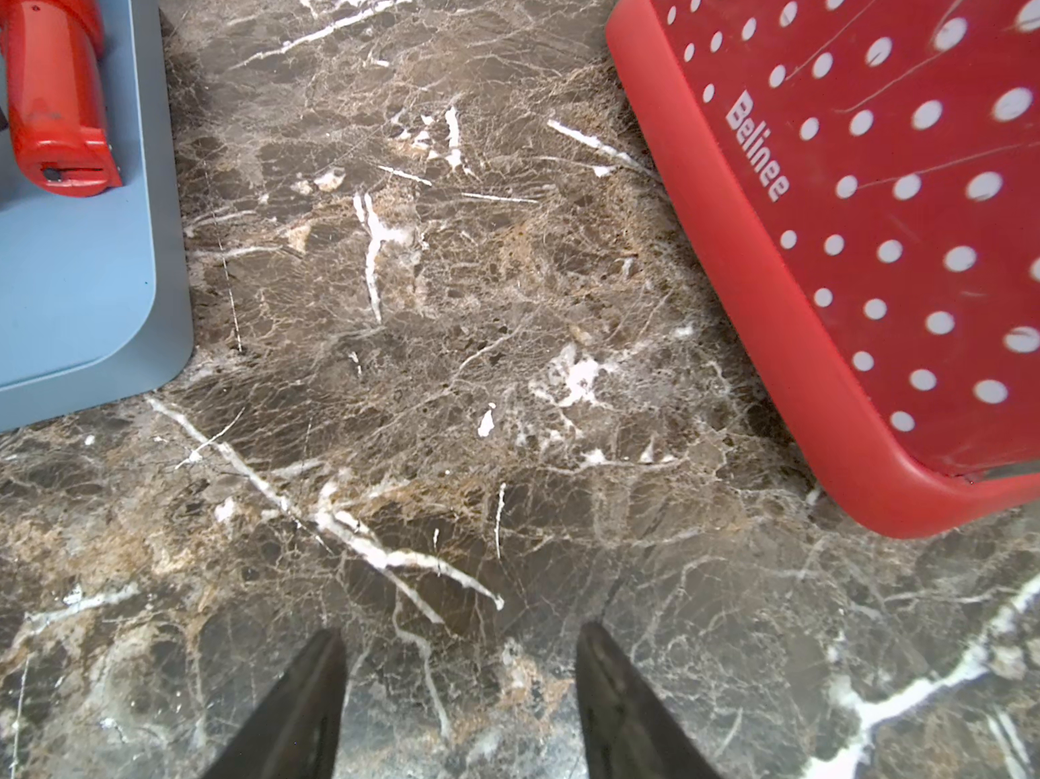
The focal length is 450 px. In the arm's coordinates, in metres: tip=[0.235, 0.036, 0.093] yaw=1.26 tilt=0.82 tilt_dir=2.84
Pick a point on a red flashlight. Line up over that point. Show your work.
Red flashlight: pixel (50, 39)
Spot straight below the gripper: (463, 617)
Gap right in the image ≈ -0.199 m
Gap up in the image ≈ 0.237 m
Image right, in the arm's axes = (cos(yaw), sin(yaw)) = (cos(1.26), sin(1.26)) = (0.306, 0.952)
Image up, in the arm's axes = (-sin(yaw), cos(yaw)) = (-0.952, 0.306)
Move = gap right × image right + gap up × image up = -0.199 × (0.306, 0.952) + 0.237 × (-0.952, 0.306) = (-0.287, -0.117) m
Goal = tip + move = (0.235, 0.036) + (-0.287, -0.117) = (-0.052, -0.081) m
Distance to move = √((-0.287)² + (-0.117)²) = 0.310 m
Lined up before the move (within 0.02 m)? 0.310 ≥ 0.02, so no
